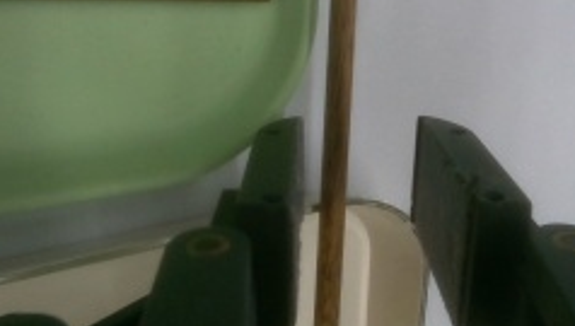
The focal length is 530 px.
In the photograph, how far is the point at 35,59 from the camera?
0.095 m

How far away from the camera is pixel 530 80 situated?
0.510ft

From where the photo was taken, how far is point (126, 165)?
0.345 feet

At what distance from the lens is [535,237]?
0.068 meters

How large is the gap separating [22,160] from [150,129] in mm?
24

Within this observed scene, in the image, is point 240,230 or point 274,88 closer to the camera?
point 240,230

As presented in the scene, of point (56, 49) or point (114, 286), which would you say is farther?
point (114, 286)

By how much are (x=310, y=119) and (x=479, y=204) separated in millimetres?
65

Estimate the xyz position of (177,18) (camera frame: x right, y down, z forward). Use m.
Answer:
(-0.021, -0.028, 0.102)

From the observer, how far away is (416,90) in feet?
0.458

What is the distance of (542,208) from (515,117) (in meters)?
0.042

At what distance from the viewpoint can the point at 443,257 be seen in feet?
0.264

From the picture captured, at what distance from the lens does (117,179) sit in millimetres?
102

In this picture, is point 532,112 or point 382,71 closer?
point 382,71

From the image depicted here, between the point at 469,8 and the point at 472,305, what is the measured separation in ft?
0.299

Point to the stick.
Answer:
[339,136]

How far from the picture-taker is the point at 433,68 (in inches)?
5.48

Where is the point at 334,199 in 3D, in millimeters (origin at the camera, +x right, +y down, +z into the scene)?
(9, 6, 97)
